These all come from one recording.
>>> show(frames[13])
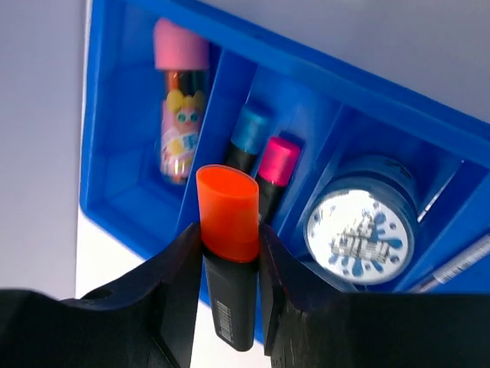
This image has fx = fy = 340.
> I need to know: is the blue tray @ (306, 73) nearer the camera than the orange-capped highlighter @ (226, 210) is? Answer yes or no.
No
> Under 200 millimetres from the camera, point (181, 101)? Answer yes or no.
No
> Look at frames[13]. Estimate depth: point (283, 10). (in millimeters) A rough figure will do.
250
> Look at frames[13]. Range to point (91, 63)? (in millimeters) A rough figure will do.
243
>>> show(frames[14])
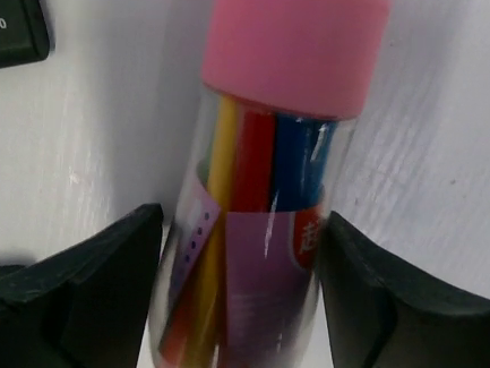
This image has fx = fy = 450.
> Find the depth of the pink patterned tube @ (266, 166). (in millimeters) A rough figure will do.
107
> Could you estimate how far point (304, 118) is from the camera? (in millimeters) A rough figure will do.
105
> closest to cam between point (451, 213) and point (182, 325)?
point (182, 325)
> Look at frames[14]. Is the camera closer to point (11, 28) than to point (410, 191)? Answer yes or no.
Yes
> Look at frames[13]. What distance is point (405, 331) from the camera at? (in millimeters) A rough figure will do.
31
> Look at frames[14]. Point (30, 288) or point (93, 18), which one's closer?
point (30, 288)
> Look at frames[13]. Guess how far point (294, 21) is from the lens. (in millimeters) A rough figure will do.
248
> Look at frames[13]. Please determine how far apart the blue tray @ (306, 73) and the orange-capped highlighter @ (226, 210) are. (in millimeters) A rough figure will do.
91
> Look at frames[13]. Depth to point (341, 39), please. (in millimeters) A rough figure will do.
238
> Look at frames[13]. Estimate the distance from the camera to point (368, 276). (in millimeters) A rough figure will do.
207
